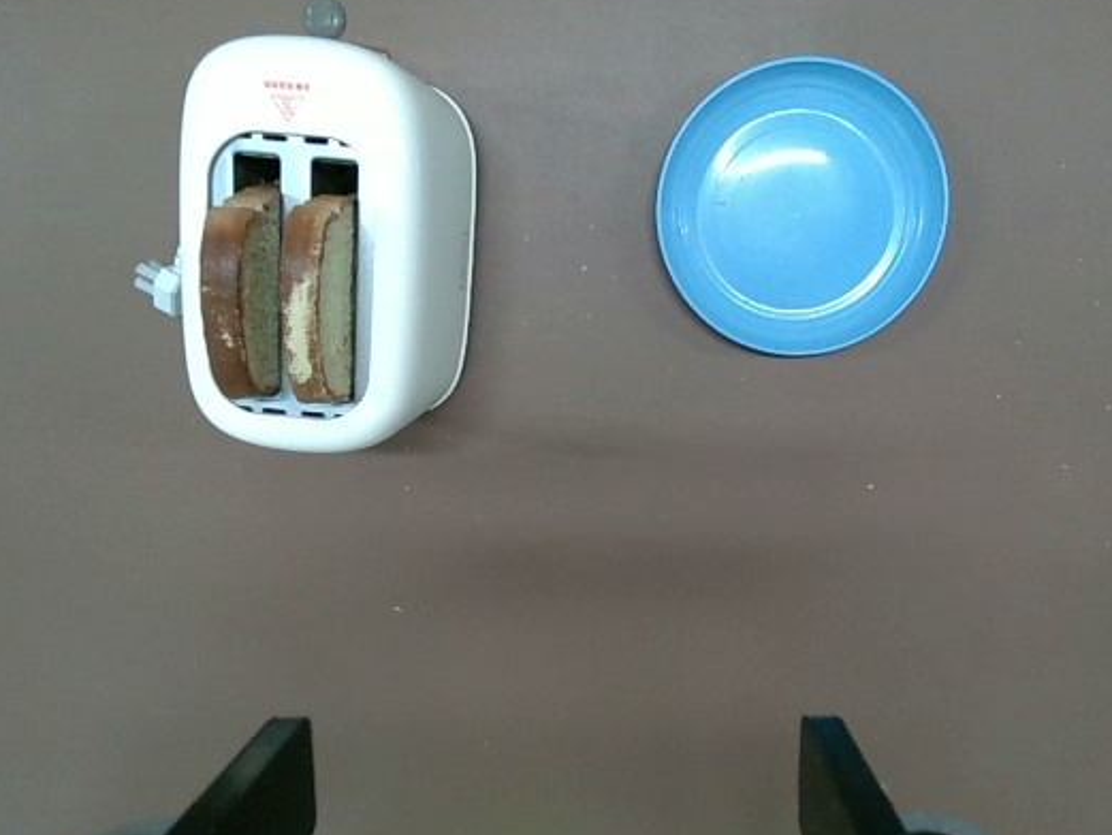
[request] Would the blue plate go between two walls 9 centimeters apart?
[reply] nope
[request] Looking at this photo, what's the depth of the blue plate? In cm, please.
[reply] roughly 57.5 centimeters
